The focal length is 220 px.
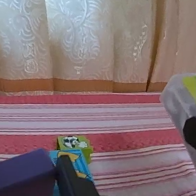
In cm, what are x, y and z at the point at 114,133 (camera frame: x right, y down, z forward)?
(3.0, 5.9, 36.2)

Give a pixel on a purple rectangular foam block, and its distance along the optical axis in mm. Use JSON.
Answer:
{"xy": [20, 182], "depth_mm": 99}

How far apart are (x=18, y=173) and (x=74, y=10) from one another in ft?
1.348

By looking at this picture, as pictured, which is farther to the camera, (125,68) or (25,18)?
(125,68)

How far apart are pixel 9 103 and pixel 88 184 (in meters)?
0.371

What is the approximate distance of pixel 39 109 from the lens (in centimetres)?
40.8

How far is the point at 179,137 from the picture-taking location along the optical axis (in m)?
0.379

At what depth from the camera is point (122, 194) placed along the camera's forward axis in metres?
0.233

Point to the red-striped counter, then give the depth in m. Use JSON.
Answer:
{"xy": [131, 155], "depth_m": 0.311}

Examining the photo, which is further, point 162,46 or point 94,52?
point 162,46

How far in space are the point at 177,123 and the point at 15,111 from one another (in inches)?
12.48

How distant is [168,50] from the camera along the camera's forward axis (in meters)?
0.564

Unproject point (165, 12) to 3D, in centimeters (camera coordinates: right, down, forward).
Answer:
(18.8, -21.1, 50.6)

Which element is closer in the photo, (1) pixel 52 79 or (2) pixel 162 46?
(1) pixel 52 79

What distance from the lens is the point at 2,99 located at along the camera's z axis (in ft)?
1.408

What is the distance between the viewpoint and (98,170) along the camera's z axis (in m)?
0.268

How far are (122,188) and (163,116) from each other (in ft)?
0.823

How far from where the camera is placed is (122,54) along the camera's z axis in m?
0.535

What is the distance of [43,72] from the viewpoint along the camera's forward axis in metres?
0.465
